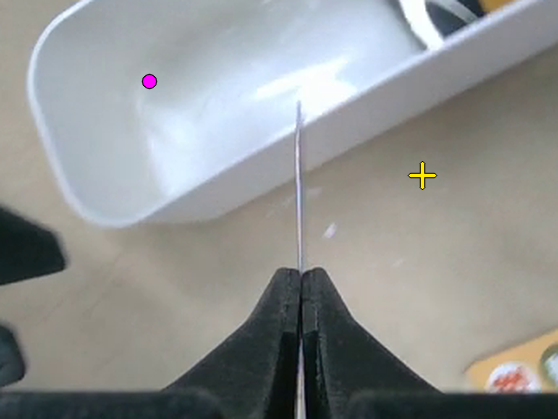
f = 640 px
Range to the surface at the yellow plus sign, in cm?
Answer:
around 30.8 centimetres
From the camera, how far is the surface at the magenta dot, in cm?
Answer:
around 35.8 centimetres
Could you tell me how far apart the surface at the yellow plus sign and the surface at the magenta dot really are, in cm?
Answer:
around 16.0 centimetres
